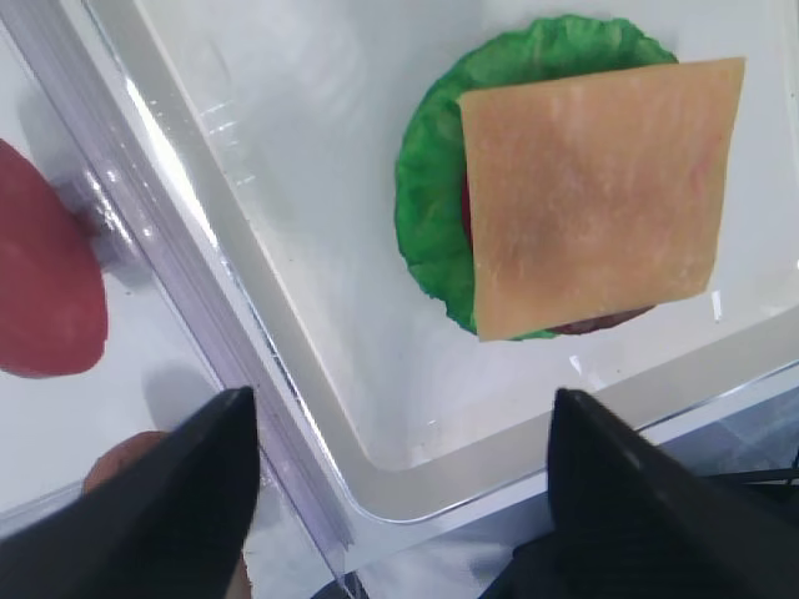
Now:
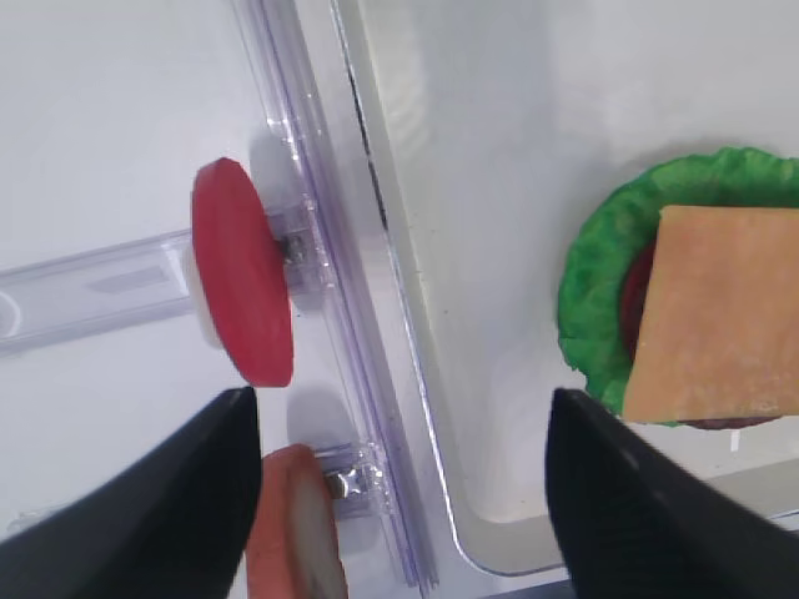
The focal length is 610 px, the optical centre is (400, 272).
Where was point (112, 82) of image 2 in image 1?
out of view
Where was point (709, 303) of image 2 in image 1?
[539, 197]
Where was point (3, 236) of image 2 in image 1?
out of view
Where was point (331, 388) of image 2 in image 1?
[186, 364]
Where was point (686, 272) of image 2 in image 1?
[504, 166]
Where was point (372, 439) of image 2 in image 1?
hidden
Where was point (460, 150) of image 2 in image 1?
[257, 75]
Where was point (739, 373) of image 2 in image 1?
[591, 268]
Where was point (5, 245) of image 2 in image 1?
out of view
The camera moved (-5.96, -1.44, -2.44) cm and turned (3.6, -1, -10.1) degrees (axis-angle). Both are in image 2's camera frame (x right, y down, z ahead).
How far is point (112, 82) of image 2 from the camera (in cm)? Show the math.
In image 1: out of view, so can't triangulate
Depth by eye ≈ 23.4 cm
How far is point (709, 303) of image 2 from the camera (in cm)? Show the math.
In image 1: (539, 197)
Lens distortion: small
With the camera's turn undone = (539, 197) rotated by (-3.6, 1, 10.1) degrees = (557, 262)
Parallax in x = 557 − 709 = -152 px
Pixels from centre = 557 − 400 = 157 px
Depth = (focal length × move right − pixels from centre × move ahead) / parallax = (610 × (-5.96) − 157 × (-2.44)) / (-152) = (-3635.6 − (-383.08)) / (-152) = -3252.52 / (-152) = 21.4 cm
